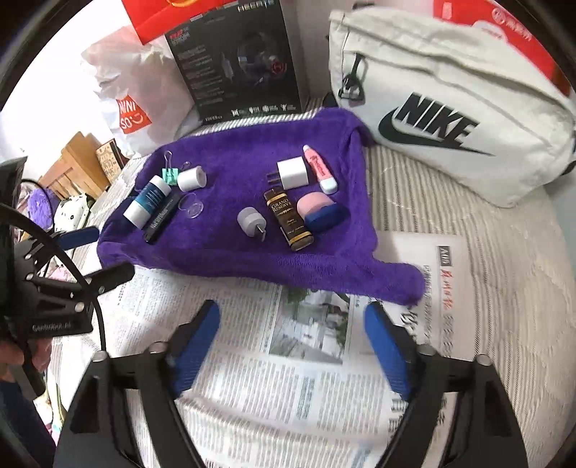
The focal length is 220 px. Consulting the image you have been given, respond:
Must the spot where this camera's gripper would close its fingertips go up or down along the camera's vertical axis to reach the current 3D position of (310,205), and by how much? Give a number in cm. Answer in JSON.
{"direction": "up", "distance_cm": 7.3}

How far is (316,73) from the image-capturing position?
0.335 metres

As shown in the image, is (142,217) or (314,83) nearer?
(142,217)

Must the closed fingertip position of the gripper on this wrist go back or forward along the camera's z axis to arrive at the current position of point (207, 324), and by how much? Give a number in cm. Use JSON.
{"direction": "back", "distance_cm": 3.6}

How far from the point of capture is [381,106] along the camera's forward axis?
0.688ft

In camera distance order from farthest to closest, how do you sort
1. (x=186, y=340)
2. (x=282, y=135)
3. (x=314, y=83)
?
(x=314, y=83), (x=282, y=135), (x=186, y=340)

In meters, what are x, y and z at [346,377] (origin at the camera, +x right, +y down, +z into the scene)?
(0.041, 0.102, 0.144)

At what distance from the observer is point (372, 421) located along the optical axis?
0.390 feet

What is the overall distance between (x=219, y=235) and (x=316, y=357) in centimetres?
15.8

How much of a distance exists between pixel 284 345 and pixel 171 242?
178mm

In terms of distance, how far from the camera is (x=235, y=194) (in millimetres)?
257

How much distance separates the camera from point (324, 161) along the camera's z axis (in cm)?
25.9

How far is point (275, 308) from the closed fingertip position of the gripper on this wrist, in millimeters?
61

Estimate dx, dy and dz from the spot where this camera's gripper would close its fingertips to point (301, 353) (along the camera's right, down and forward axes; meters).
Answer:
(0.005, 0.050, 0.033)

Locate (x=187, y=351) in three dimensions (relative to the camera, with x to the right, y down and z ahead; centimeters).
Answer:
(-4.0, 4.0, 7.0)

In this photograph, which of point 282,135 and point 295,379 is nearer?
point 295,379

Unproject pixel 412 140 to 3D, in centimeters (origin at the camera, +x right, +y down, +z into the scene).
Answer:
(14.2, -12.5, 21.5)

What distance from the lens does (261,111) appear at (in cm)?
35.3

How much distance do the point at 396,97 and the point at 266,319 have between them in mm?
270

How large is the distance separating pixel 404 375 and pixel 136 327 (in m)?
0.259

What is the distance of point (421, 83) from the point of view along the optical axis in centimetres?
16.1

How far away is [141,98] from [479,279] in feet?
1.768

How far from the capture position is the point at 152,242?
9.63 inches

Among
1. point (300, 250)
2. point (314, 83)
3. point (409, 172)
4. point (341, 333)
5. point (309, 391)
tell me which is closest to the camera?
point (309, 391)

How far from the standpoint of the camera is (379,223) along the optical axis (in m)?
0.209

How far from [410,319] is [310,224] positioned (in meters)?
0.121
